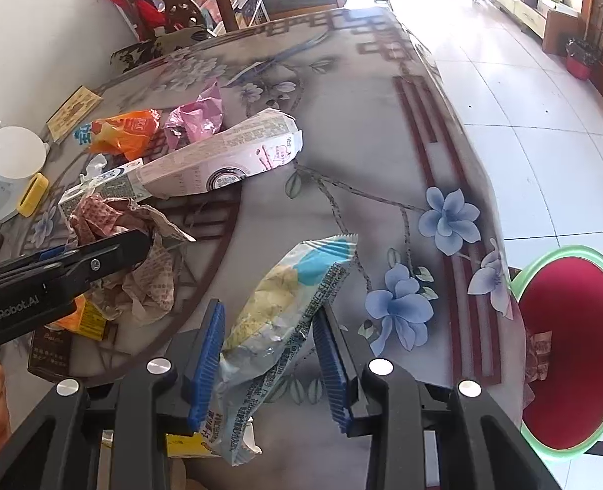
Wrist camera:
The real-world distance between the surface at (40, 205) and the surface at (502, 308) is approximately 0.683 m.
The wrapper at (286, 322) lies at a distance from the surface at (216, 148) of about 0.212 m.
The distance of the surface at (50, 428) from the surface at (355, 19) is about 0.615 m.
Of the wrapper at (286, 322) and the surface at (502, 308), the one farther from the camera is the surface at (502, 308).
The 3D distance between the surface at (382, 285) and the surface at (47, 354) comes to 0.343 m.
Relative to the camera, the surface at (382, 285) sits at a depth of 0.232 m.
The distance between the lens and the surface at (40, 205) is 0.412 m.
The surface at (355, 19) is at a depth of 0.435 m.
